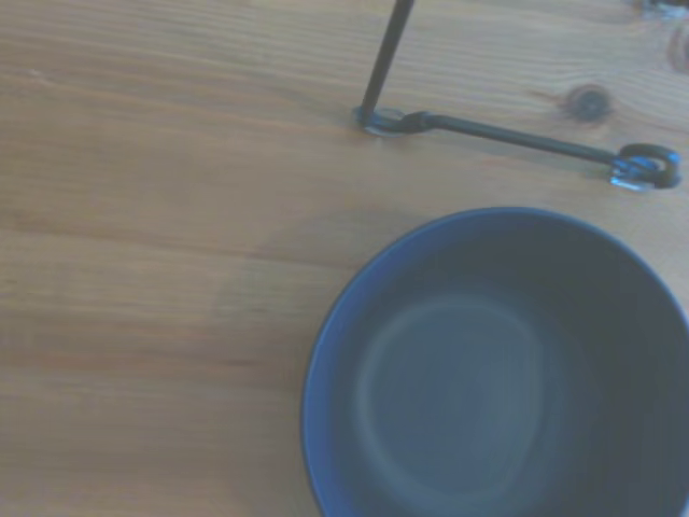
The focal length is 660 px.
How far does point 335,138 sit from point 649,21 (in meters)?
0.14

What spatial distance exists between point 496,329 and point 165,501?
136 millimetres

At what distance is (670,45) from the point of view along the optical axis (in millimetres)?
271

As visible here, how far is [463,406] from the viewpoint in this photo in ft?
0.81

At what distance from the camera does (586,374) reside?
24.5cm

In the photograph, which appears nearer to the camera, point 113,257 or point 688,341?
point 688,341

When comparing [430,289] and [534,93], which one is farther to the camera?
[534,93]

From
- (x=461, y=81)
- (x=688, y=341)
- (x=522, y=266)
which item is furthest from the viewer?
(x=461, y=81)

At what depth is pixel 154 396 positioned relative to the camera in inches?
9.48

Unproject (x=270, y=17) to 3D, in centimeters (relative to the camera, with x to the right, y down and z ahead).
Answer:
(-2.7, -9.3, 25.2)

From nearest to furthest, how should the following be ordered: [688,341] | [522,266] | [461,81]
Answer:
[688,341], [522,266], [461,81]

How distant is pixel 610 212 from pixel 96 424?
20.9 cm

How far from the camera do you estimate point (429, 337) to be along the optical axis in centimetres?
24.8

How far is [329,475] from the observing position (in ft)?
0.70

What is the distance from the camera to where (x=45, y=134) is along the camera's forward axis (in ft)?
0.79

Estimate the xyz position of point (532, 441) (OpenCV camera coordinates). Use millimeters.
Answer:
(71, 67, 248)

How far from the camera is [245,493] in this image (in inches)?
9.51

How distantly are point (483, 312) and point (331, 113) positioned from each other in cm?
9.5

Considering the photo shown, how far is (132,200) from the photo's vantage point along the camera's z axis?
243mm

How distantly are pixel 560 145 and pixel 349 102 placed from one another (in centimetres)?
8.2

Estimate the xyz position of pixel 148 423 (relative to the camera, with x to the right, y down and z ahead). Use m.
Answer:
(-0.070, 0.058, 0.240)

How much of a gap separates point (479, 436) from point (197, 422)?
104 millimetres

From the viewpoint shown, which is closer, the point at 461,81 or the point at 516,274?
the point at 516,274
